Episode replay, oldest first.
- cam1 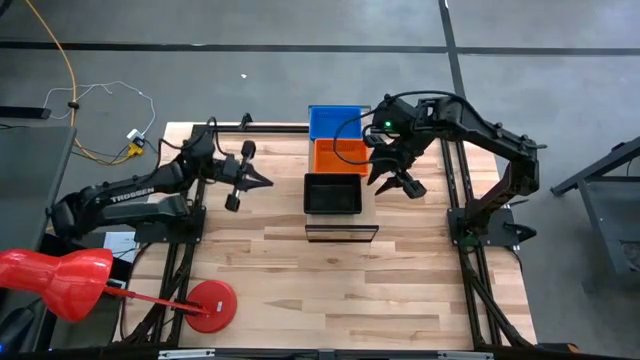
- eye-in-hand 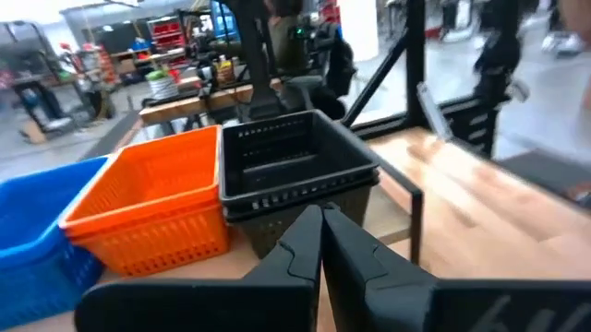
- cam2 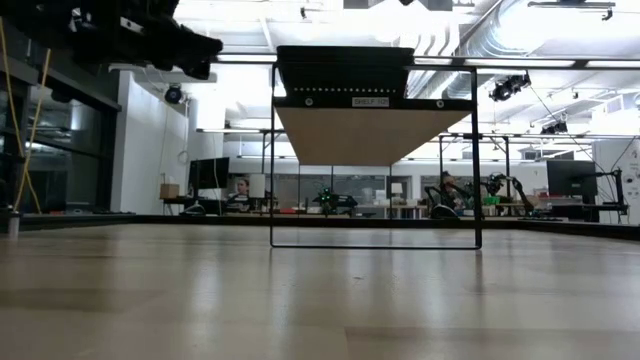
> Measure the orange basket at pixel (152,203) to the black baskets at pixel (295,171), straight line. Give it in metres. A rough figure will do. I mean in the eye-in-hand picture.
They're about 0.16 m apart.
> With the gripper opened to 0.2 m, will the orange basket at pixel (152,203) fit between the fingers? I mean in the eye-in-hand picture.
yes
